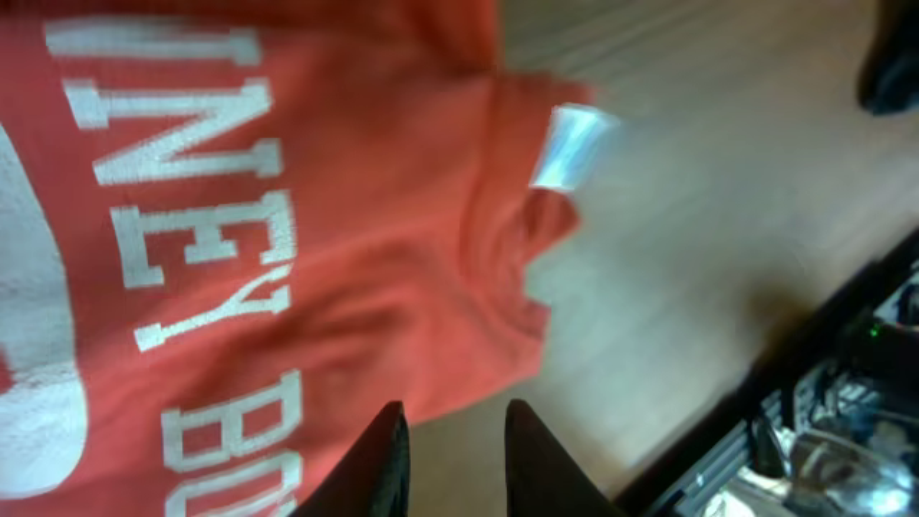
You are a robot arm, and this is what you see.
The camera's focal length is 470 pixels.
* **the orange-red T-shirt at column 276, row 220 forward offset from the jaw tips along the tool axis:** 4.6 centimeters
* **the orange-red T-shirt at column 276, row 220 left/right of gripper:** left
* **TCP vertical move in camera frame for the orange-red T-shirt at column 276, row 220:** up
